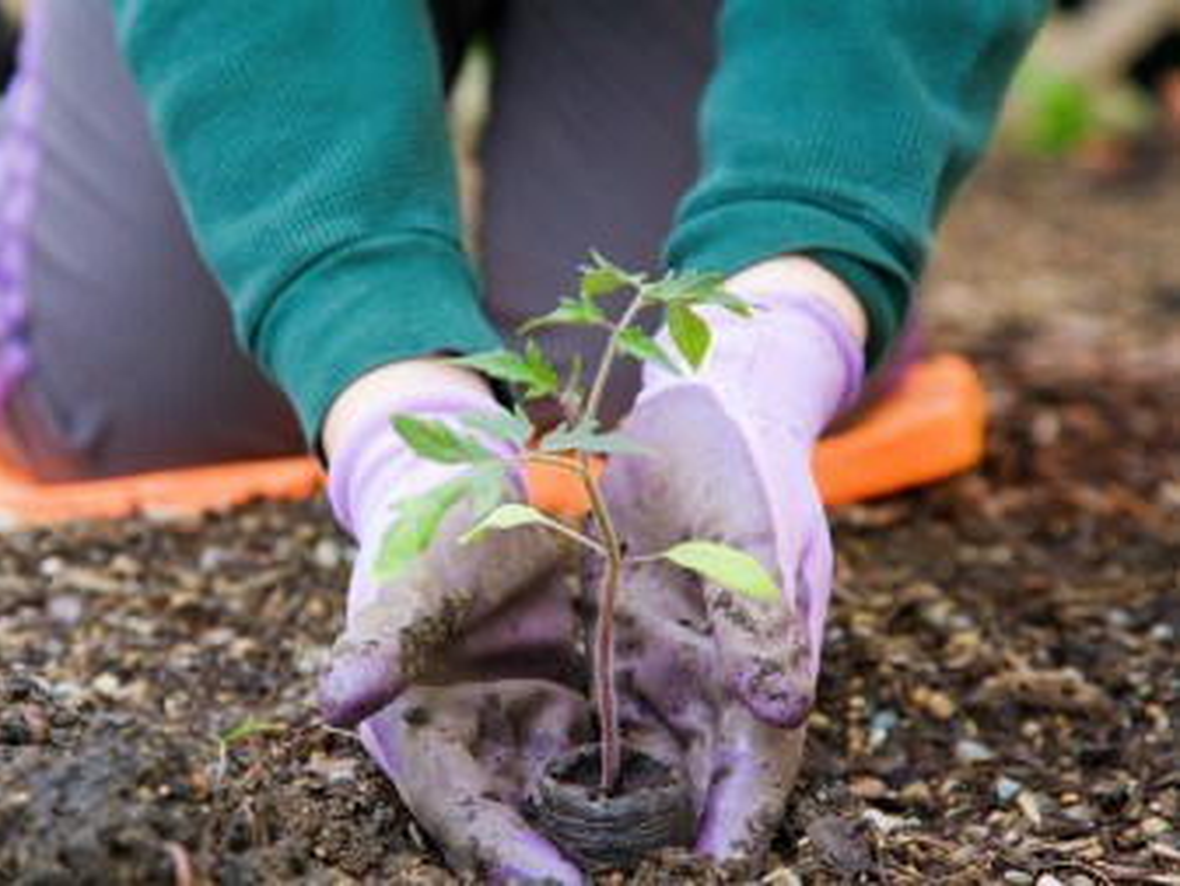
How wide is the black plastic pot at (614, 814), for grasping purposes? Use mm. Tell me briefly.
Around 51 mm across.
How wide is the plant stem at (611, 579), for grasping purposes? Use mm. Tell me briefly.
Around 6 mm across.
For real, which is bigger: the plant stem at (611, 579) or the glove cuff at (775, 358)? Tell me briefly.
The plant stem is bigger.
The purple gardening glove at (751, 506) — depth? Use mm. Tell me briefly.
Looks like 1062 mm.
